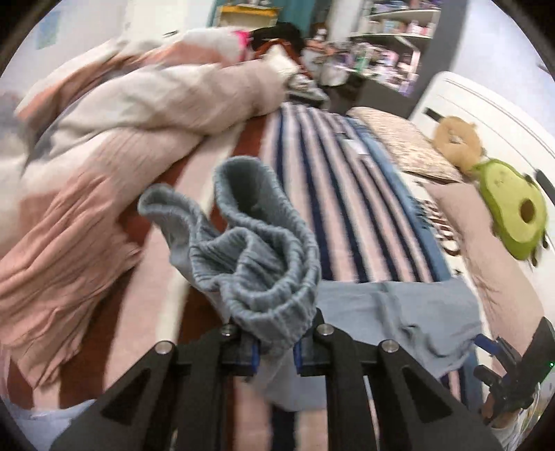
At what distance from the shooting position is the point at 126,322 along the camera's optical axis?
0.19 meters

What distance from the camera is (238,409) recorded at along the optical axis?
15.9 cm

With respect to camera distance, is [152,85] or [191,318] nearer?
[191,318]

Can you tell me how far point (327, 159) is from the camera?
568 millimetres

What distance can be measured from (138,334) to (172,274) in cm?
9.1

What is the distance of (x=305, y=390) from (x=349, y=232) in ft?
0.94

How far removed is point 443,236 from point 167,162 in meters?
0.69

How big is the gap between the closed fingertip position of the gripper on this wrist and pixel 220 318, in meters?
0.13

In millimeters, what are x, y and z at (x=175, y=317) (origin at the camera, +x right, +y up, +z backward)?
(-115, -97, -211)

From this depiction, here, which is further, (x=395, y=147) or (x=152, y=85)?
(x=395, y=147)

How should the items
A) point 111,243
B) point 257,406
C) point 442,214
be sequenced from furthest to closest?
point 442,214
point 111,243
point 257,406

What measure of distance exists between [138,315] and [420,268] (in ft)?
1.59

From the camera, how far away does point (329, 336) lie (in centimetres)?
7.4

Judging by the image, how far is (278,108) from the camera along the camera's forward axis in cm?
78.9

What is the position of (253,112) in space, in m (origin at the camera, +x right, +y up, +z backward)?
(-0.070, 0.374, -0.581)

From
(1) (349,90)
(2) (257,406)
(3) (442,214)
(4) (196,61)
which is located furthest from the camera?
(1) (349,90)

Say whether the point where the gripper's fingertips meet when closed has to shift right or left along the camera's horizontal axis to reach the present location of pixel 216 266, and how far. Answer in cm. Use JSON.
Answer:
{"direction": "left", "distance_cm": 2.7}

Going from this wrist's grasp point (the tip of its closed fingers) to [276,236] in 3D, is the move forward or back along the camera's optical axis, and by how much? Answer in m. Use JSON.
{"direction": "back", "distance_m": 0.048}

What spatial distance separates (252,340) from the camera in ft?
0.25

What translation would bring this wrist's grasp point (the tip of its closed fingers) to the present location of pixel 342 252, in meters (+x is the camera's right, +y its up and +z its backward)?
(0.111, 0.003, -0.213)

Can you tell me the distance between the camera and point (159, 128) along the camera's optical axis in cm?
32.4

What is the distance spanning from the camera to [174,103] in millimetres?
312

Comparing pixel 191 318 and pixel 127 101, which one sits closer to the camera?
pixel 191 318

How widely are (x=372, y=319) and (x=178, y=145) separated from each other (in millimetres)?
453

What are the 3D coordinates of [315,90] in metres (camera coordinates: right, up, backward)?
(0.330, 1.187, -1.462)

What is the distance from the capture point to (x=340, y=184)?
48.8 cm

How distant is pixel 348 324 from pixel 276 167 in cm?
36.3
